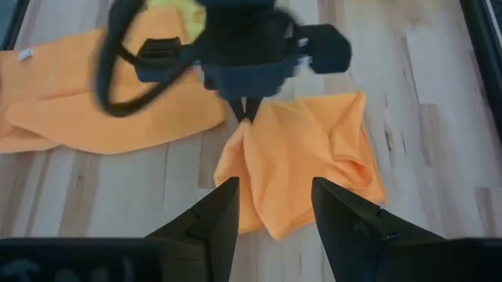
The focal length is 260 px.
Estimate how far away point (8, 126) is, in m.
0.345
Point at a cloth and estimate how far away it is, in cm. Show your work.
Location: (303, 142)
Endpoints: (215, 182), (370, 150)
Apparent size = sqrt((370 - 215)**2 + (182 - 150)**2) = 158 px
Actual size ~ 20.8 cm
Depth = focal length * actual size / apparent size = 260 * 20.8 / 158 = 34.2 cm
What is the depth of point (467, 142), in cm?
33.8
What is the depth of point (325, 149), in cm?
33.3
